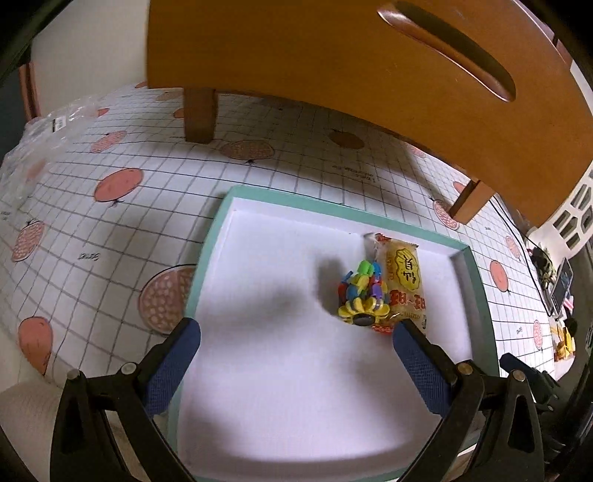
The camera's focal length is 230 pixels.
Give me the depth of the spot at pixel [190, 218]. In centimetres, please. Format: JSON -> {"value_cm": 20.4}
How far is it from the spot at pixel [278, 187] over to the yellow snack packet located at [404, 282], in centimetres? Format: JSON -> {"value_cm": 16.7}
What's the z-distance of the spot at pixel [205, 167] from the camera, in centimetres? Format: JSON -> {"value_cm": 24.8}
